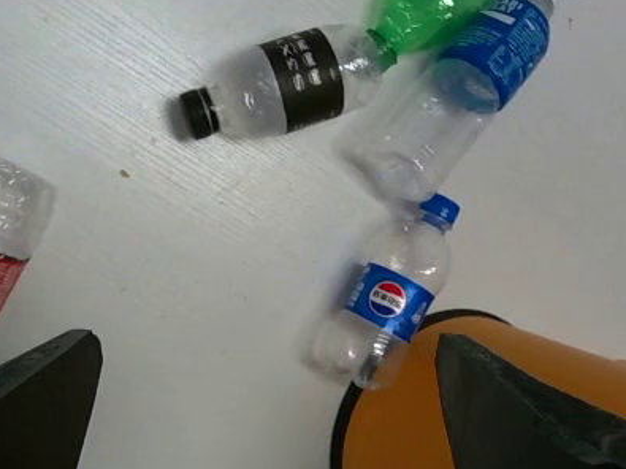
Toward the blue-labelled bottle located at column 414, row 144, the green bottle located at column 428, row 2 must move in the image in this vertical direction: down.
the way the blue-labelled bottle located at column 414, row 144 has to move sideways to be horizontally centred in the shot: left.
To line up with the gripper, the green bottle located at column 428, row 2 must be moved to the left in this image.
